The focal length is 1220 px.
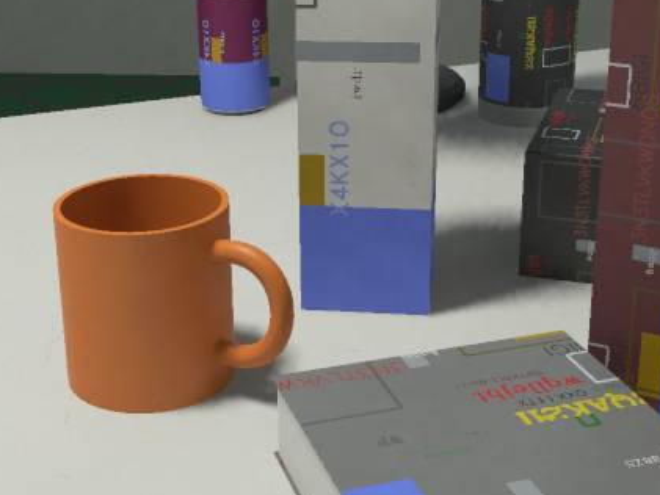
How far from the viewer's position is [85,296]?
504 mm

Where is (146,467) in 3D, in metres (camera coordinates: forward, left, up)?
(0.480, 0.072, -0.086)

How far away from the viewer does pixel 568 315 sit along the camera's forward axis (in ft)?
1.98

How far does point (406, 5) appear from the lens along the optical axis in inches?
21.49

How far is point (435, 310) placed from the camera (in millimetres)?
609

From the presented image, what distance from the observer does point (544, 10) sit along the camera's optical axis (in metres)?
0.86

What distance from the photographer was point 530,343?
1.639ft

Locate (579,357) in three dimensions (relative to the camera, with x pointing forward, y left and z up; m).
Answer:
(0.488, -0.098, -0.043)

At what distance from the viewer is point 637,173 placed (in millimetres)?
465

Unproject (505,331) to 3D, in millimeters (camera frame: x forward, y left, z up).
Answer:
(588, -83, -40)

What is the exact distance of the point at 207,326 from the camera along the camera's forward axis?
1.695 feet

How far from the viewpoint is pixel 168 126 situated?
904mm
